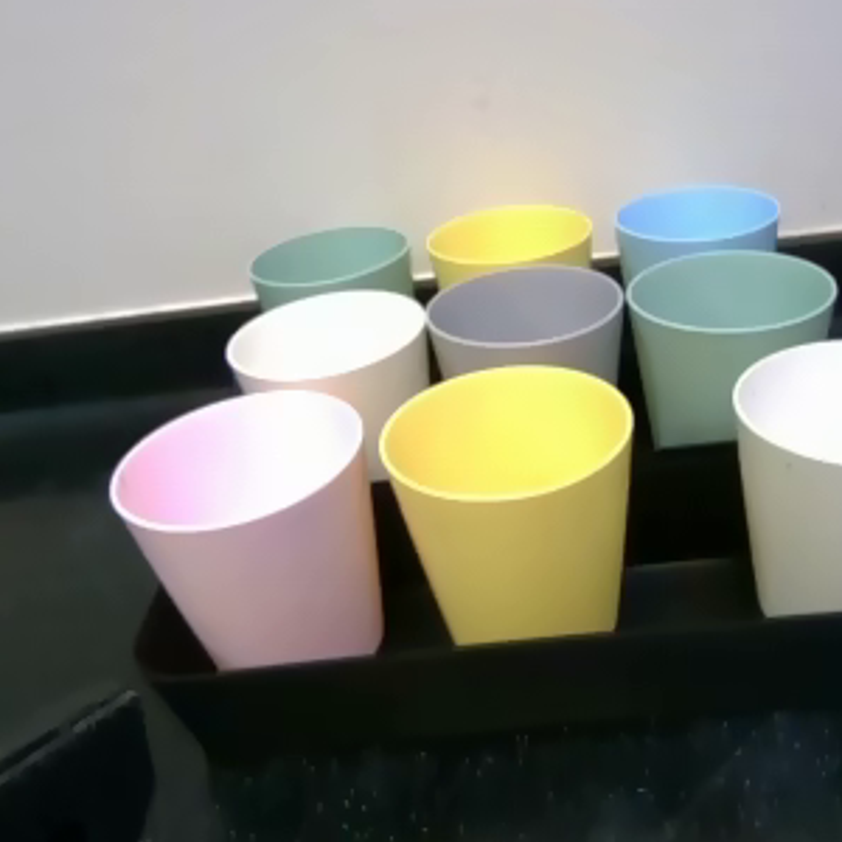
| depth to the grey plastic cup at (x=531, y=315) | 37.9 cm |
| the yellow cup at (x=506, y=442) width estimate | 6.4 cm |
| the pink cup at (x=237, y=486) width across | 6.8 cm |
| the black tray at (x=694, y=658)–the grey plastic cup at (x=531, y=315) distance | 16.9 cm |
